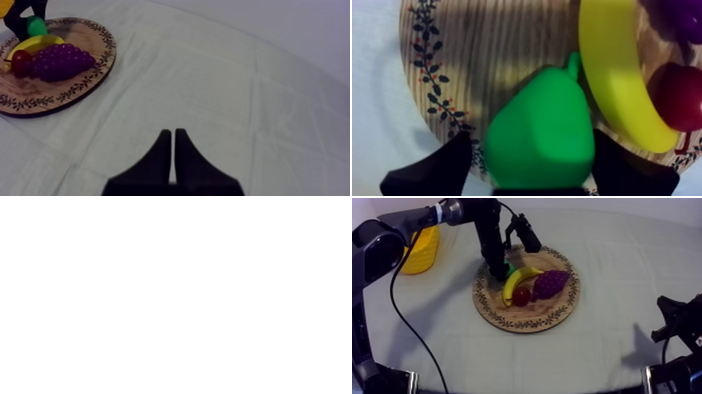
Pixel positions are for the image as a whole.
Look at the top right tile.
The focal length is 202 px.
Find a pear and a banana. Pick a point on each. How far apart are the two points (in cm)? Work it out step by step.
Pear: pixel (542, 116), depth ≈ 10.5 cm
Banana: pixel (613, 68), depth ≈ 10.2 cm
Offset in the image plane ≈ 4.7 cm
Depth offset = 10.5 - 10.2 = 0.3 cm
Straight-line distance = sqrt(offset in the image plane^2 + depth offset^2) = sqrt(4.7^2 + 0.3^2) = 4.7 cm
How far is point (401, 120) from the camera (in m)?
0.160
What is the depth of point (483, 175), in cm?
16.6
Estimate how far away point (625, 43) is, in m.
0.098
